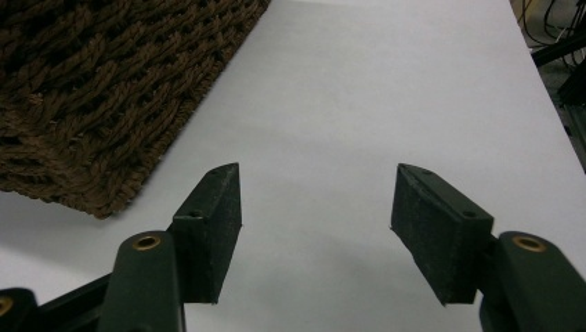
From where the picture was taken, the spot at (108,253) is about 0.14 m away.
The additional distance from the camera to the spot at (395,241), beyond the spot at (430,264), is 0.06 m.
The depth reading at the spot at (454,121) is 0.19 m.
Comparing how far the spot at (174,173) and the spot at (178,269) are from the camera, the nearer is the spot at (178,269).
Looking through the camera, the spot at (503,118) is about 0.19 m away.
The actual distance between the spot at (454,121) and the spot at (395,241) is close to 0.10 m.
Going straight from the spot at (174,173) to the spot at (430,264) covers 0.14 m.
